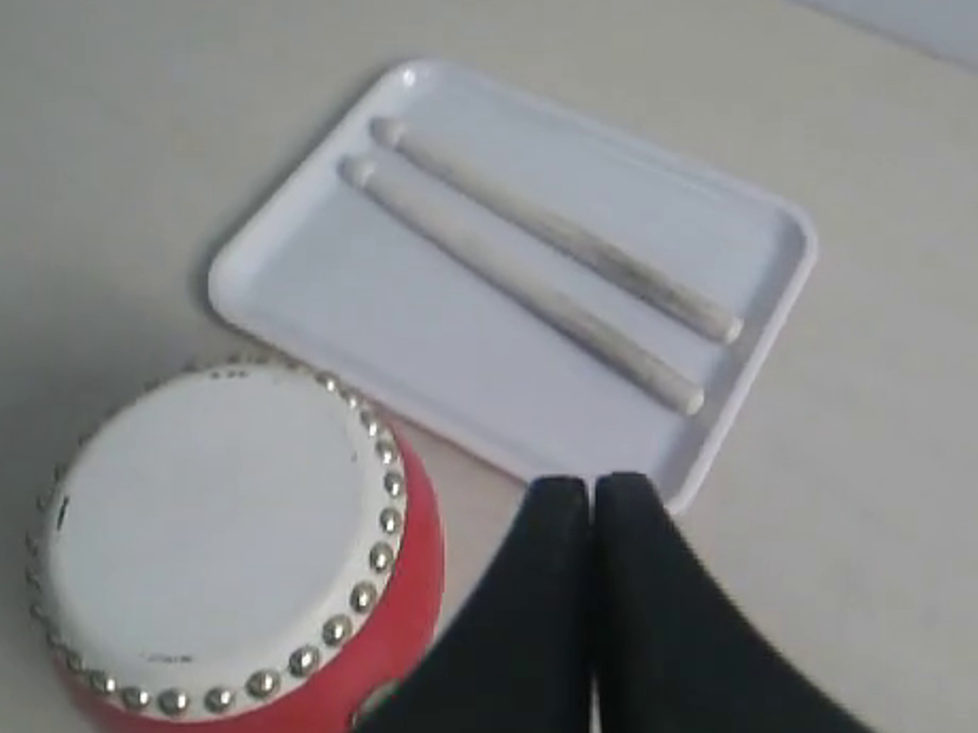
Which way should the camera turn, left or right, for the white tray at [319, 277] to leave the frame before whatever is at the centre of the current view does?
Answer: right
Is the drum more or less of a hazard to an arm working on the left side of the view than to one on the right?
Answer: more
